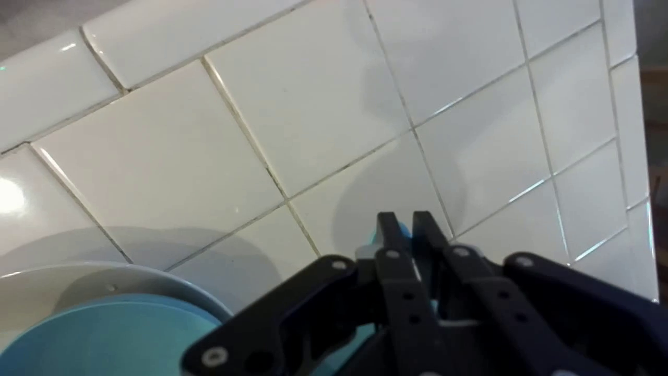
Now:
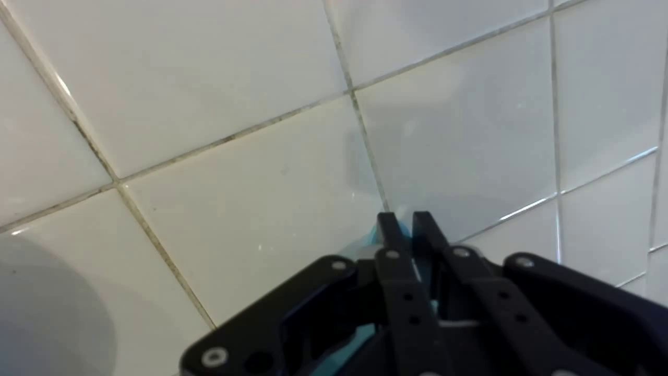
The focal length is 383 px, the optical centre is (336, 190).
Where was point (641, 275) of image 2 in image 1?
[623, 229]
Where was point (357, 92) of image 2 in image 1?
[416, 128]
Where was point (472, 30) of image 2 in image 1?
[480, 81]
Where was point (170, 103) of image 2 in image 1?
[314, 150]
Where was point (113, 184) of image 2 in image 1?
[283, 202]
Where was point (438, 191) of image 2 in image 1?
[471, 183]
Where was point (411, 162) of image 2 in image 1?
[452, 167]
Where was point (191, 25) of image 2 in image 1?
[325, 106]
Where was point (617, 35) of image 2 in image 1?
[572, 68]
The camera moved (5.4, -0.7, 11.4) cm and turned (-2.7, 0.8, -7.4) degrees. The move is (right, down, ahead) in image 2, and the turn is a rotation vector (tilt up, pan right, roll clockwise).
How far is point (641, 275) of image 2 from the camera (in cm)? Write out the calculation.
Same point in image 1: (623, 229)
Lens distortion: small
With the camera's turn undone = (623, 229) rotated by (2.7, -0.8, 7.4) degrees = (607, 246)
Shift in x = 607 − 641 = -34 px
Pixels from centre = 607 − 336 = 271 px
Depth = (focal length × move right − pixels from centre × move ahead) ÷ shift = (383 × 5.4 − 271 × 11.4) ÷ (-34) = (2068.2 − 3089.4) ÷ (-34) = -1021.2 ÷ (-34) = 30.0 cm
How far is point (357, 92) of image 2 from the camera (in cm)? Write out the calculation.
Same point in image 1: (416, 128)
Lens distortion: small
With the camera's turn undone = (416, 128) rotated by (2.7, -0.8, 7.4) degrees = (420, 120)
Shift in x = 420 − 357 = 63 px
Pixels from centre = 420 − 336 = 84 px
Depth = (focal length × move right − pixels from centre × move ahead) ÷ shift = (383 × 5.4 − 84 × 11.4) ÷ 63 = (2068.2 − 957.6) ÷ 63 = 1110.6 ÷ 63 = 17.6 cm
